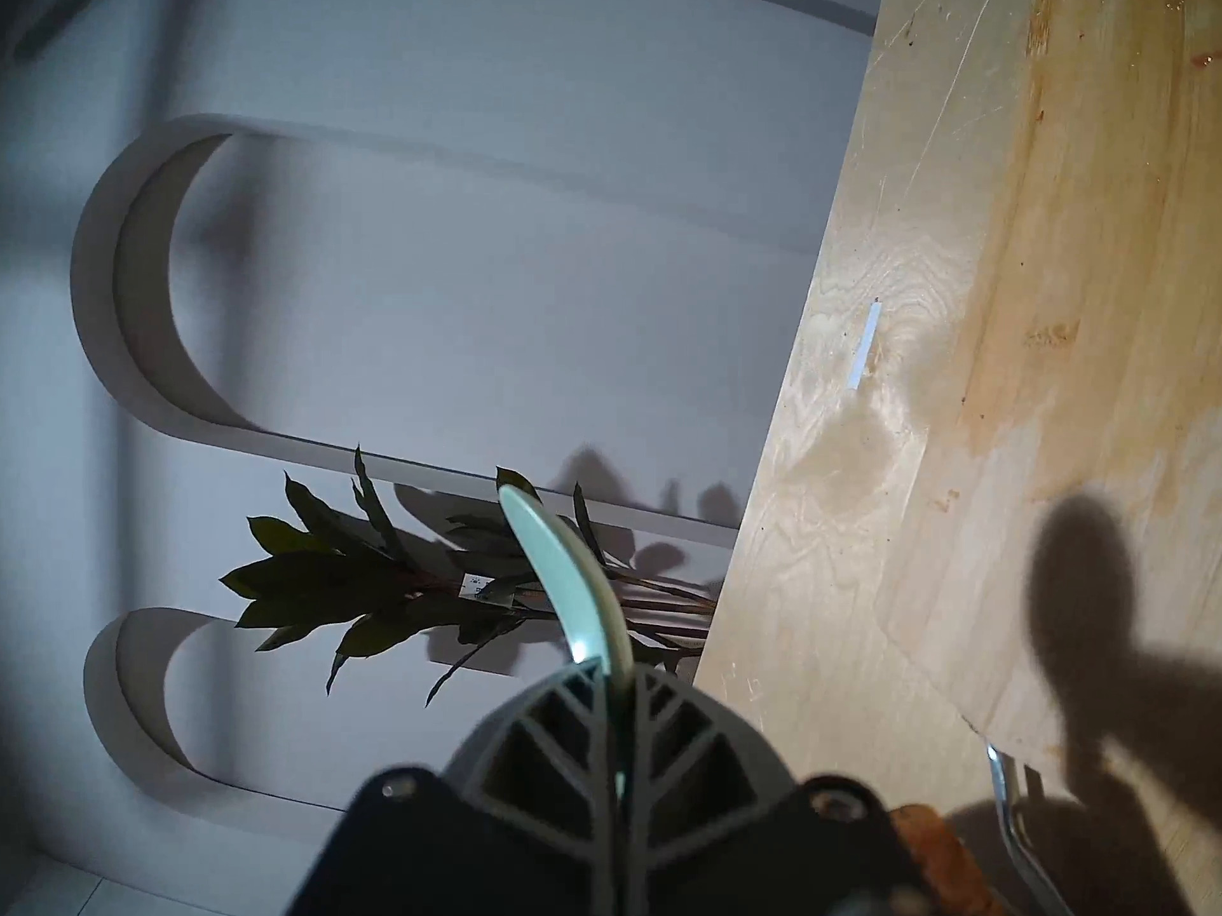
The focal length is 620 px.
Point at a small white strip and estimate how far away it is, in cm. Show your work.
Position in the image: (865, 342)
Endpoints: (851, 389), (879, 300)
Apparent size = √((879 - 851)² + (389 - 300)²) = 93 px
True size ≈ 4.6 cm
Depth = focal length × true size / apparent size = 620 × 4.6 / 93 = 30.7 cm
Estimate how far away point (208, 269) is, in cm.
153.9
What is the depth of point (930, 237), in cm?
25.6
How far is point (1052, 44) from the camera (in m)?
0.161
